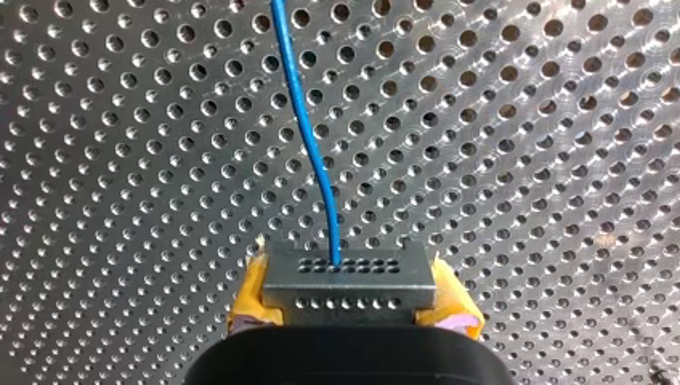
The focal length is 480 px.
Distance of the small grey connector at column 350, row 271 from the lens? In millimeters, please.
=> 126mm
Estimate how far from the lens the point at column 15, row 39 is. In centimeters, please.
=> 25.7cm
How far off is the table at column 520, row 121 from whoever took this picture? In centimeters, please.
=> 25.9cm
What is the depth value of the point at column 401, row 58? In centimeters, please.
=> 24.6cm
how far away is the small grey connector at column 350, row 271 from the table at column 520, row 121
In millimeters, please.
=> 174mm
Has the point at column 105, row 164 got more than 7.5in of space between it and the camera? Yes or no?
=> yes
